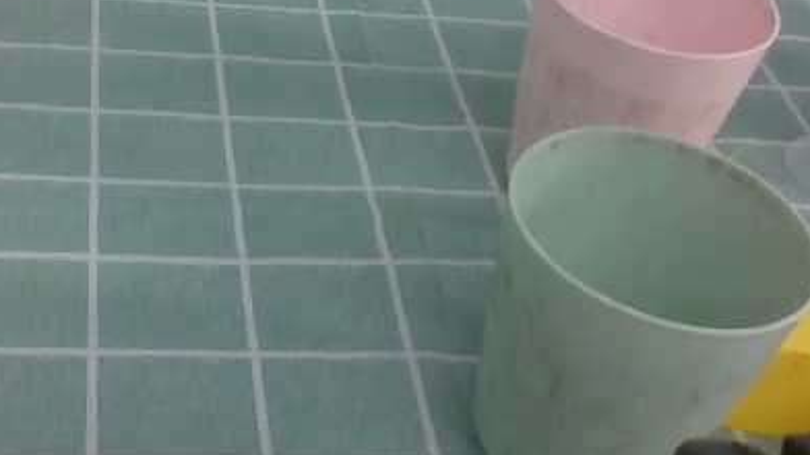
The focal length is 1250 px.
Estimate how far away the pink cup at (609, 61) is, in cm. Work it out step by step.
Actual size ≈ 7.4 cm
Edges: (525, 51), (749, 80)
Size in pixels = √((749 − 525)² + (80 − 51)²) = 226 px
Distance from the camera = focal length × actual size ÷ size in pixels = 1250 × 7.4 ÷ 226 = 40.9 cm
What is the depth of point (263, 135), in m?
0.482
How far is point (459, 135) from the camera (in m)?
0.500
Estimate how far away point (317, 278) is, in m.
0.420
